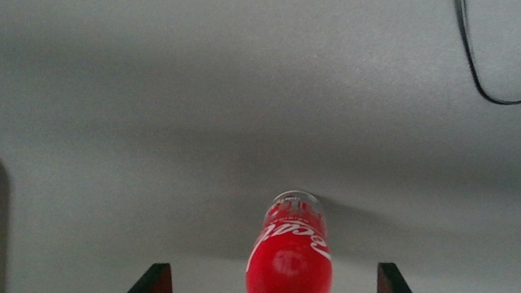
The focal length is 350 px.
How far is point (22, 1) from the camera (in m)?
0.298
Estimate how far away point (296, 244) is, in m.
0.192
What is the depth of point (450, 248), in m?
0.309
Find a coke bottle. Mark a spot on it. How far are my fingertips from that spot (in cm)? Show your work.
Where the fingertips would meet: pixel (270, 270), depth ≈ 15.5 cm
Coke bottle: pixel (290, 263), depth ≈ 18.0 cm
Ahead = object depth − fingertip depth = 18.0 − 15.5 = 2.5 cm
Right of the fingertips ≈ 0.9 cm
Down from the fingertips ≈ 0.5 cm
Total distance = √(ahead² + right² + down²) = √(2.5² + 0.9² + 0.5²) = 2.7 cm
